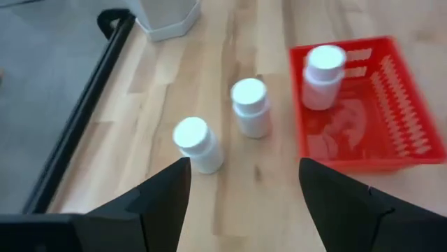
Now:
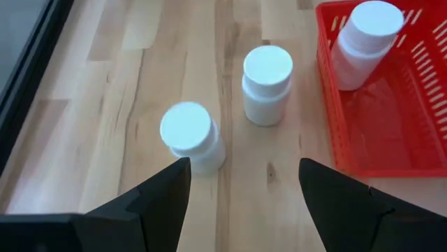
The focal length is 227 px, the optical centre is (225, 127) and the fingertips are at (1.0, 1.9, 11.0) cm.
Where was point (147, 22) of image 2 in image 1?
[171, 65]
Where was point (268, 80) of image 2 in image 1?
[249, 100]
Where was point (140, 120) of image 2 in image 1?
[162, 136]
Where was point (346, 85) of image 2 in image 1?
[317, 105]
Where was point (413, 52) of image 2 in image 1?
[372, 79]
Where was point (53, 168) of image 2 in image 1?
[98, 173]
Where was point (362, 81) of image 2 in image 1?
[329, 102]
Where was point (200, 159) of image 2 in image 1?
[200, 158]
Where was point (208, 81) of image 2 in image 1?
[214, 105]
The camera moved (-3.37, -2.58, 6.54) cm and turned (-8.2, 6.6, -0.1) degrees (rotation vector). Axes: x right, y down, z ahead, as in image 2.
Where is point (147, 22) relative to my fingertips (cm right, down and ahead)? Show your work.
In image 1: (171, 65)
Lens distortion: small
With the camera's turn undone = (171, 65) rotated by (8.2, -6.6, 0.1) degrees = (139, 25)
Parallax in x = 139 - 147 = -8 px, too small to triangulate
Estimated depth ~ 29.6 cm
Right of the camera ~ -10.3 cm
Down from the camera ~ -13.8 cm
From the fingertips = (right, down, depth) - fingertips = (-10.3, -13.8, 29.6) - (1.0, 1.9, 11.0) = (-11.3, -15.7, 18.6) cm
Between the fingers? no
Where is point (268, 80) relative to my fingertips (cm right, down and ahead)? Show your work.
In image 1: (249, 100)
Lens distortion: small
With the camera's turn undone = (249, 100) rotated by (8.2, -6.6, 0.1) degrees = (223, 66)
Parallax in x = 223 - 268 = -45 px
Pixels from centre = 223 - 225 = -2 px
Depth = (focal length * move right - pixels from centre * move ahead) / parallax = (227 * (-3.37) - (-2) * 6.54) / (-45) = (-764.99 - (-13.08)) / (-45) = -751.91 / (-45) = 16.7 cm
Right of the camera = (x - centre x) * depth / focal length = (268 - 225) * 16.7 / 227 = 3.2 cm
Down from the camera = (y - centre y) * depth / focal length = (80 - 127) * 16.7 / 227 = -3.5 cm
From the fingertips = (right, down, depth) - fingertips = (3.2, -3.5, 16.7) - (1.0, 1.9, 11.0) = (2.2, -5.4, 5.7) cm
Between the fingers? no
